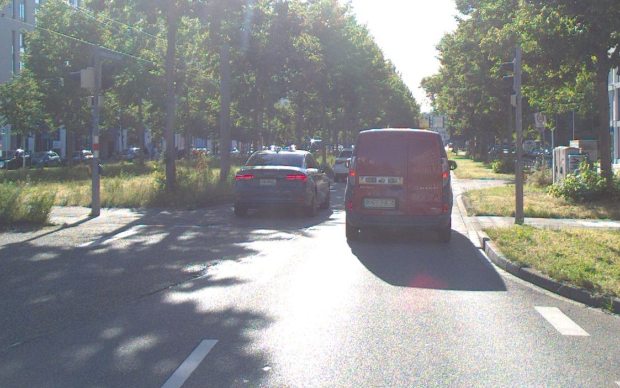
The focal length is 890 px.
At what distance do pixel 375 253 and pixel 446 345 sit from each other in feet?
18.9

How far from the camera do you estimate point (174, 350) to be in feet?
22.6

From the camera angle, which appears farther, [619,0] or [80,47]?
[80,47]

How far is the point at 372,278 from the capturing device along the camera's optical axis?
34.9 feet

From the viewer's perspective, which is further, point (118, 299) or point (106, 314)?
point (118, 299)

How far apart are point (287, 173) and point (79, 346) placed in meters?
11.3

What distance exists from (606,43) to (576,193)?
357 cm

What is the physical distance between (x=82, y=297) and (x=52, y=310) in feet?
2.14

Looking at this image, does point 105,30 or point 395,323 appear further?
point 105,30

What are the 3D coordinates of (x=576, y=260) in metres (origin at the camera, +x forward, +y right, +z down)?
(11.08, 3.35, 0.81)

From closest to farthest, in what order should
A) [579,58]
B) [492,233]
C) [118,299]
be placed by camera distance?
[118,299] < [492,233] < [579,58]

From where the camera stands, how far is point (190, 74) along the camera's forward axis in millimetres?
61555

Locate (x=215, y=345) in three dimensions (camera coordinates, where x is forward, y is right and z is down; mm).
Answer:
(6886, -706, 1089)

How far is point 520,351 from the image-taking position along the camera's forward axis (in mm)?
6861

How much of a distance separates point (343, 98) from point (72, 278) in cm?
5147

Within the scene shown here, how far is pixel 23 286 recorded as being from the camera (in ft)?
32.1

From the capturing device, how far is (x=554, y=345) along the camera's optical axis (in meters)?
7.09

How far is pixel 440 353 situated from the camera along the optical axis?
267 inches

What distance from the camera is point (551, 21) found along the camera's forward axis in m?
23.2

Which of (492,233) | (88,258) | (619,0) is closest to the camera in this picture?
(88,258)

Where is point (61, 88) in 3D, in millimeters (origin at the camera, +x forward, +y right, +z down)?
(43490, -11845, -4838)

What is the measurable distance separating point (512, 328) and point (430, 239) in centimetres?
724

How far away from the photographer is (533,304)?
8.89 metres
